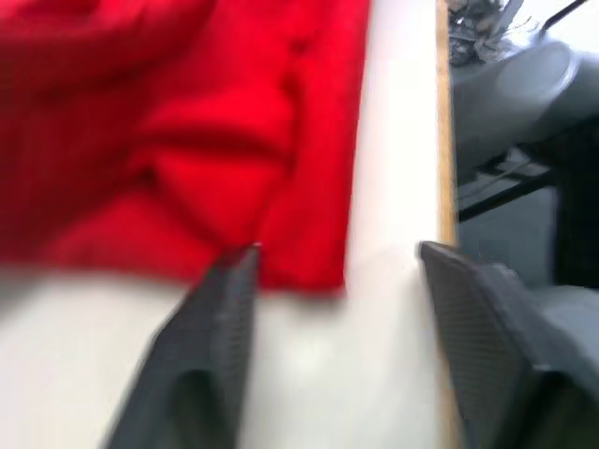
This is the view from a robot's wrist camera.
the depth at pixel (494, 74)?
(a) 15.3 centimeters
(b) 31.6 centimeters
(b)
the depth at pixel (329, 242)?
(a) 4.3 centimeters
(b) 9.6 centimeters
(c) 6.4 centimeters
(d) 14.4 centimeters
(b)
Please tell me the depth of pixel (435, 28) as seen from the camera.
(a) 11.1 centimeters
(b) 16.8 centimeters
(b)
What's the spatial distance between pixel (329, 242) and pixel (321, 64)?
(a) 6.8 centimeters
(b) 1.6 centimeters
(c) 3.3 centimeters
(a)
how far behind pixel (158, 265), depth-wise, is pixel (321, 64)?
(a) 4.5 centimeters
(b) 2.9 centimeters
(b)
